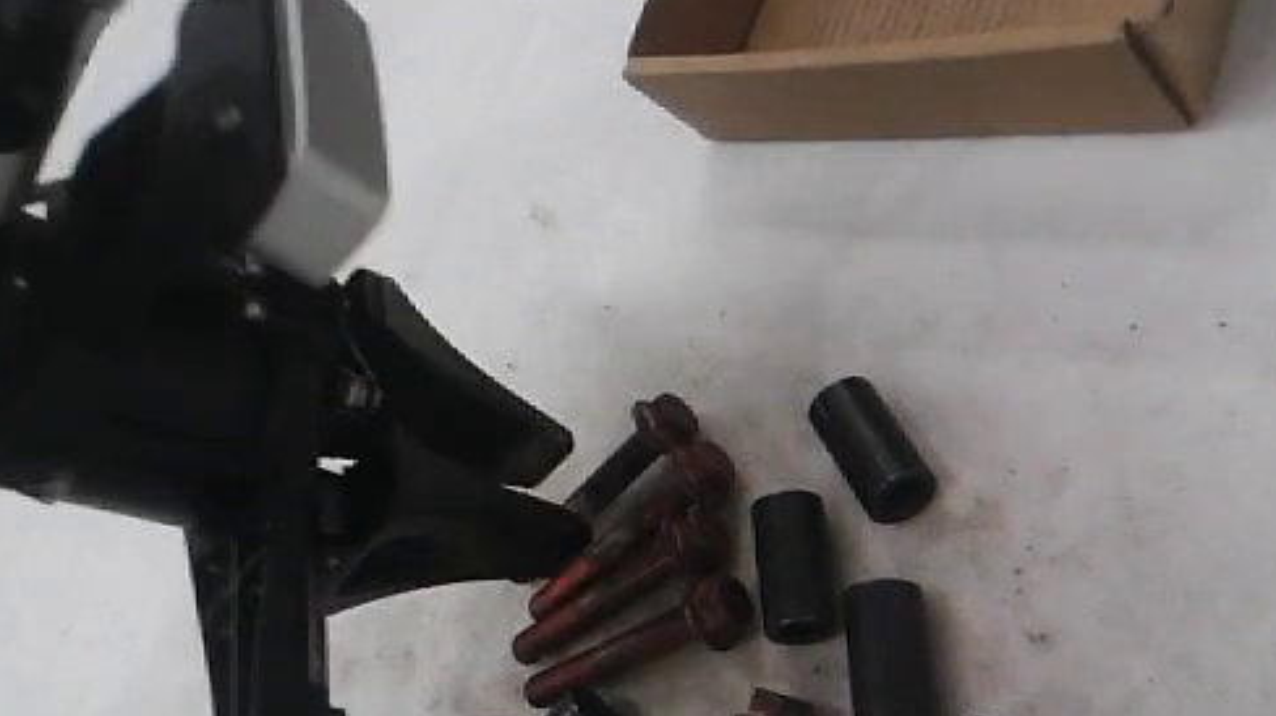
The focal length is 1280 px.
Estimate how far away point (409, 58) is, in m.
0.53
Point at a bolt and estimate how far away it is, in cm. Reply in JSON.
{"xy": [715, 612], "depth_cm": 31.1}
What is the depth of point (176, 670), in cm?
47.9
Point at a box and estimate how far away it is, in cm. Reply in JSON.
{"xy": [814, 11], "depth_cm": 38.1}
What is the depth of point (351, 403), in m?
0.30
